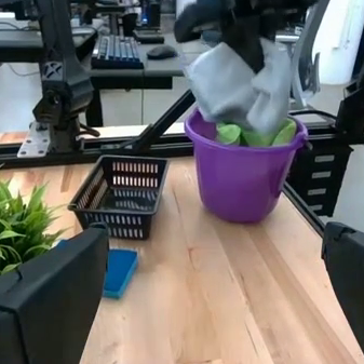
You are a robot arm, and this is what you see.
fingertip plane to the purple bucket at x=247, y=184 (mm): 331
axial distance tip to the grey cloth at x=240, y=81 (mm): 336
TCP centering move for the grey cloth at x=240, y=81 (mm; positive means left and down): [-53, -20]
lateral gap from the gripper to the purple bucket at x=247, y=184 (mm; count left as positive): -69
